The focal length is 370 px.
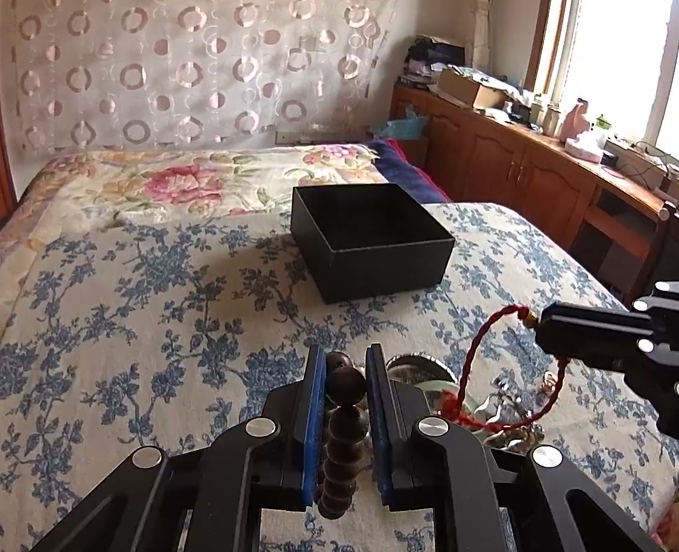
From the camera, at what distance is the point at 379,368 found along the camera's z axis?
105 millimetres

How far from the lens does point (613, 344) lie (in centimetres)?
11.4

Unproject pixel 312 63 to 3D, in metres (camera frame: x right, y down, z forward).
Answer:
(-0.165, -1.233, 1.900)

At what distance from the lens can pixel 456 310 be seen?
346mm

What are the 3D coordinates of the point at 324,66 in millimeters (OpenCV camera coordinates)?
(-92, -1229, 1931)

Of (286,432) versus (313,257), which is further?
(313,257)

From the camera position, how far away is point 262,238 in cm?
40.4

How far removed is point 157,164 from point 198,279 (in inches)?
43.40

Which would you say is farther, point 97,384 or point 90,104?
point 90,104

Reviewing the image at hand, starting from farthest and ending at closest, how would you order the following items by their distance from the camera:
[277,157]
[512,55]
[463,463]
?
[512,55]
[277,157]
[463,463]

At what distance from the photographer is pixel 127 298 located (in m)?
0.299

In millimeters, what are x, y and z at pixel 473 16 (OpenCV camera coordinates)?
(803, -1552, 1722)

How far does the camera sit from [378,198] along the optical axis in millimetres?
423

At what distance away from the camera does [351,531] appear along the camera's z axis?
17.7 cm

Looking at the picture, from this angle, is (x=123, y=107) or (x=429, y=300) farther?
(x=123, y=107)

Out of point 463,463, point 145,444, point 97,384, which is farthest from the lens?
point 97,384

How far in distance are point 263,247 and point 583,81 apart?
203.1 centimetres

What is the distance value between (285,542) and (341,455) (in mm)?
108

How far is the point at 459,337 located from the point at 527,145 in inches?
55.75

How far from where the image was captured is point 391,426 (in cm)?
8.0

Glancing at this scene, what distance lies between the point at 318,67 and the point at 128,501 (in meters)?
2.258

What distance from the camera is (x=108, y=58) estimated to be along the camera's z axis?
1.431m

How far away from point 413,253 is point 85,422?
0.299 metres
